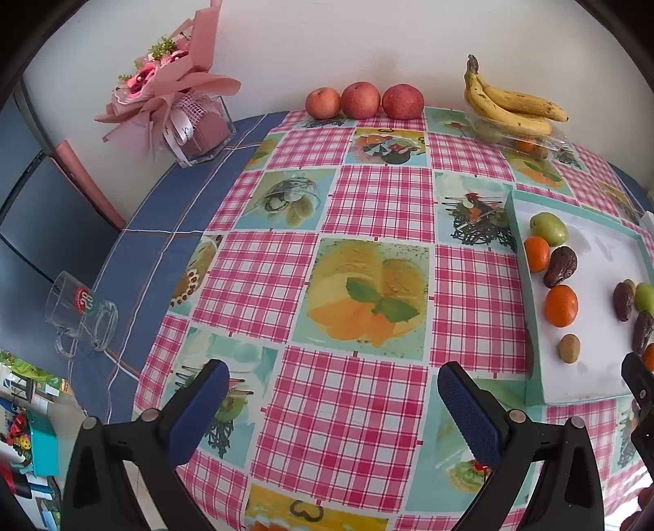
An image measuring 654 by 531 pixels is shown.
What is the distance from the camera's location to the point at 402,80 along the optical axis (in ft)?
1.273

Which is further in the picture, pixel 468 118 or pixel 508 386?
pixel 468 118

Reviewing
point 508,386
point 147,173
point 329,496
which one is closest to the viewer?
point 329,496

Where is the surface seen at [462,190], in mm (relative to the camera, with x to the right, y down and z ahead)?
(165, -96, 268)

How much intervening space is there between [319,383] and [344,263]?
0.115m

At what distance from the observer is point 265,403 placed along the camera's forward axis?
18.0 centimetres

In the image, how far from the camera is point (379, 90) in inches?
16.55

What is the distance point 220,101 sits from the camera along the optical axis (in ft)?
1.361

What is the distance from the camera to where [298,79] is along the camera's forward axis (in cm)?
43.9

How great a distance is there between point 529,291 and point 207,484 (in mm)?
330

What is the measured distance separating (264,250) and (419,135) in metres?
0.298

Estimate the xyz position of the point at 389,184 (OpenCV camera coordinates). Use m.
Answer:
(0.076, -0.101, 0.294)

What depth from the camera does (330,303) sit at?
22.3 cm

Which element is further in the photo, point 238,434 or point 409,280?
point 409,280

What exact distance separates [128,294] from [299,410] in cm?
31.5

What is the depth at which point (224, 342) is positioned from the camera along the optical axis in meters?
0.221

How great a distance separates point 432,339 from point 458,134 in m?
0.353

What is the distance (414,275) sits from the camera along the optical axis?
0.727ft

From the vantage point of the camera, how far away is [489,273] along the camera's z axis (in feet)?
0.676

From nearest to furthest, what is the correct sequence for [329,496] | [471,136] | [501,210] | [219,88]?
1. [329,496]
2. [501,210]
3. [219,88]
4. [471,136]

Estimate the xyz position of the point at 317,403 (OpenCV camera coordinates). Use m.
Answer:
(-0.008, 0.107, 0.174)

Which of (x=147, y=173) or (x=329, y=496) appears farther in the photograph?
(x=147, y=173)

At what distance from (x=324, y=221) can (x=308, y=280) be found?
0.076 metres
